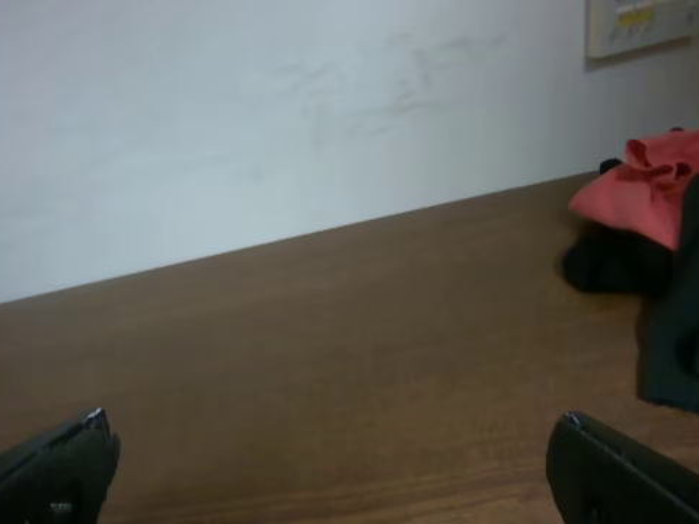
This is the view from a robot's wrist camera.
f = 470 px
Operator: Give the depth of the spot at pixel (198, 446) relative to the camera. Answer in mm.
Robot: About 343mm.
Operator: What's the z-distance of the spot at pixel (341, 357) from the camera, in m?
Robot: About 0.400m.
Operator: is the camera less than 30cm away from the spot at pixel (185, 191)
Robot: No.
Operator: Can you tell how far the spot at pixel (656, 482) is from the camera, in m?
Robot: About 0.067m.
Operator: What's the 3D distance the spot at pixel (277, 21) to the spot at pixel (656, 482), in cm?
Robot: About 55.8cm.
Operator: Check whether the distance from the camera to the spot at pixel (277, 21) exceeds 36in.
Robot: No.
